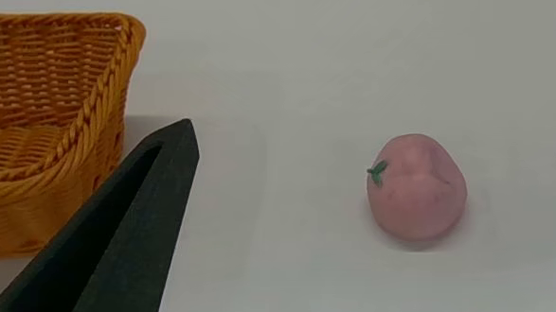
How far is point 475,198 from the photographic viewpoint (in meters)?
0.490

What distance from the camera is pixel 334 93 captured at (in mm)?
609

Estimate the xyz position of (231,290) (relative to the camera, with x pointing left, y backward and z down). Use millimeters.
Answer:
(32, -437, 96)

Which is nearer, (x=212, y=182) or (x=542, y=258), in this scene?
(x=542, y=258)

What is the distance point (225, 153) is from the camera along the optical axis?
21.65 inches

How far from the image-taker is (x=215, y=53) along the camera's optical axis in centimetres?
67.6

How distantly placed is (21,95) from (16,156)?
6.1 centimetres

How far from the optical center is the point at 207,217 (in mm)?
492

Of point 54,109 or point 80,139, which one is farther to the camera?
point 54,109

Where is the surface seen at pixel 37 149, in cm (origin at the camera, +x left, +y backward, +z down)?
(21.7, -56.2, -0.6)

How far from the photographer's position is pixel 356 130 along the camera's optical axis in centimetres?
56.3

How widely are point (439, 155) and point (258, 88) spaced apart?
22.4 centimetres

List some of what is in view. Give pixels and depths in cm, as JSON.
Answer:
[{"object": "peach", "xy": [418, 185], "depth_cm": 43.5}]

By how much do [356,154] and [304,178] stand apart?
0.053m

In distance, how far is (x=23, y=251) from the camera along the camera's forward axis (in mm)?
456

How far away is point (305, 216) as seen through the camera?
487 mm

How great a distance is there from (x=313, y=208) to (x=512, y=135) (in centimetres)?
20.2

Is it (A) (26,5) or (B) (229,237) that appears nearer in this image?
(B) (229,237)
